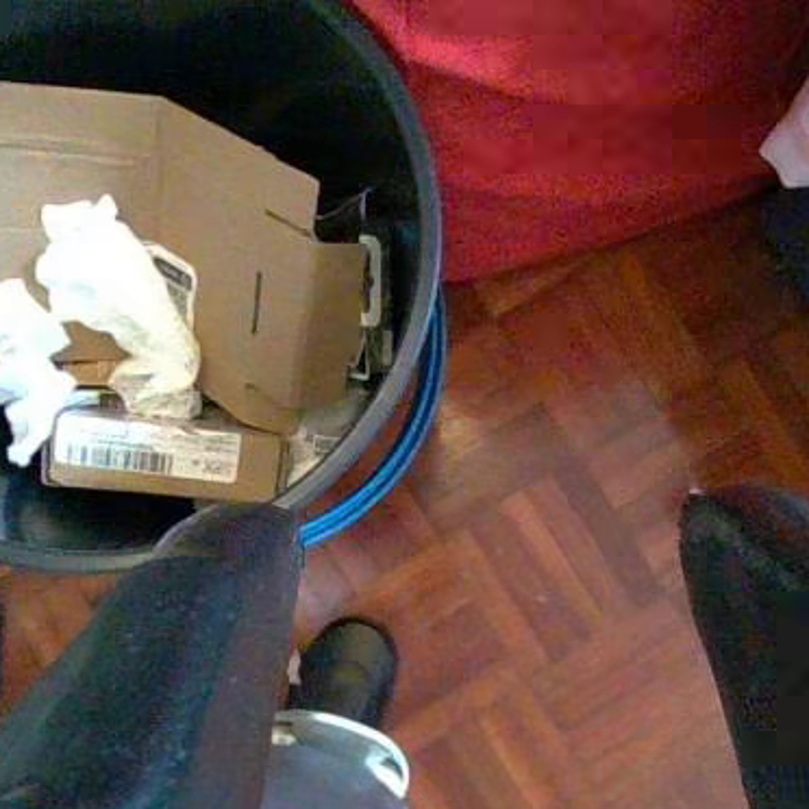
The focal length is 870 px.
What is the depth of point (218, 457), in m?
0.487
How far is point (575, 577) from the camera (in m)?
0.660
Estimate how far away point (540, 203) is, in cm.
60.5
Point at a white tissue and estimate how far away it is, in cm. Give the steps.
Location: (98, 275)
Opposite edges: (54, 204), (182, 419)
Span in pixels = √((182 - 54)² + (419 - 204)²) = 250 px
Real span ≈ 13.2 cm
Depth = focal length × real span / span in pixels = 870 × 13.2 / 250 = 45.9 cm
